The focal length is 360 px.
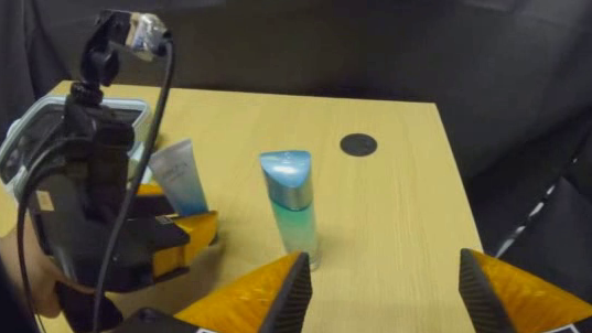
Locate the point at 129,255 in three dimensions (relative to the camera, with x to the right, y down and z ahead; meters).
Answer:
(-0.125, 0.077, 0.226)

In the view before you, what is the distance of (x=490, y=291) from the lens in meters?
0.101

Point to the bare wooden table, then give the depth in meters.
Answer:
(396, 318), 0.297 meters

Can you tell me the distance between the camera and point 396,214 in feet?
1.311

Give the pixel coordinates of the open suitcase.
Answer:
(32,136)

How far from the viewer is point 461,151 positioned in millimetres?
641

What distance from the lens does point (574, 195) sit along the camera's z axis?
626 millimetres

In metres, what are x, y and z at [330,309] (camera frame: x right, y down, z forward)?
(0.024, 0.160, 0.315)

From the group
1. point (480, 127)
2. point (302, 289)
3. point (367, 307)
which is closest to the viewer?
point (302, 289)

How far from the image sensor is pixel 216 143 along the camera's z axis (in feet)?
1.778

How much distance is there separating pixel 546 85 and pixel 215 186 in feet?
1.970

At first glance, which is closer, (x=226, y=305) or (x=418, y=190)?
(x=226, y=305)

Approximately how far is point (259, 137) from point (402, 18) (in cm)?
31.7

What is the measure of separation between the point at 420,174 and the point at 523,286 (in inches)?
14.26

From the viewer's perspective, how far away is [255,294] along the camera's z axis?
12.1cm

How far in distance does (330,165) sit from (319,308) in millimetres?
232

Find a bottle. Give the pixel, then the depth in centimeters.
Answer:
(291, 207), 27.4 centimeters

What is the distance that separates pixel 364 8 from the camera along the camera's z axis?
0.489 metres

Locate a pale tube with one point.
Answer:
(181, 176)

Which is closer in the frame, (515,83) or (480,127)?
(515,83)

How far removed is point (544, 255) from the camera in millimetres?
756
